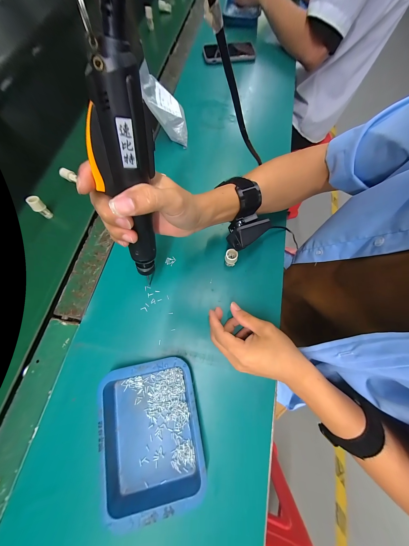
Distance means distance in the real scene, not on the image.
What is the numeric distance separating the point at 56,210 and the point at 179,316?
0.348 meters

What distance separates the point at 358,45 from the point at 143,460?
3.440ft

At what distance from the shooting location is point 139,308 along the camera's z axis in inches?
11.40

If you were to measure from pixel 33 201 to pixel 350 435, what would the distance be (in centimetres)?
56.9

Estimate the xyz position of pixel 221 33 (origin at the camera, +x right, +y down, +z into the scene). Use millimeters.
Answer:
(11, -159, 120)

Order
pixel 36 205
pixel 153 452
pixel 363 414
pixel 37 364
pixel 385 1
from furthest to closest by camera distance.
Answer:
pixel 385 1
pixel 36 205
pixel 37 364
pixel 153 452
pixel 363 414

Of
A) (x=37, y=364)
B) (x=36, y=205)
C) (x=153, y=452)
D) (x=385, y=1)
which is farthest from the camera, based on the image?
(x=385, y=1)

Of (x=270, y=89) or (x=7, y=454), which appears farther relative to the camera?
(x=270, y=89)

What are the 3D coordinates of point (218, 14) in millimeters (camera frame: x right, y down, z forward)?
(9, -159, 111)

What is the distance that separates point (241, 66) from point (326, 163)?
19.11 inches

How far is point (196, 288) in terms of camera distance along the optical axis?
1.006ft

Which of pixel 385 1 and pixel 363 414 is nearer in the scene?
pixel 363 414

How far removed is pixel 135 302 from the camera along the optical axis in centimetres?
29.3

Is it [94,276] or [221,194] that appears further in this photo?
[94,276]

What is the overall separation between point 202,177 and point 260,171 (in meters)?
0.320

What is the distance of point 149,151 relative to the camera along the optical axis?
0.149 m

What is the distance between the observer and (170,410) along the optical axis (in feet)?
0.802

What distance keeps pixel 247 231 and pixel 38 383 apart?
0.364 metres

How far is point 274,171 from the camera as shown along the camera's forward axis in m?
0.248

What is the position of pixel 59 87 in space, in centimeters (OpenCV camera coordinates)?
(-48.0, -61.4, 59.4)

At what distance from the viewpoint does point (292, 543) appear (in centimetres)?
42.5

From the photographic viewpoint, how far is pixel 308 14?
423 mm

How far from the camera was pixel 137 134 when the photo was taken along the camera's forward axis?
0.132 m
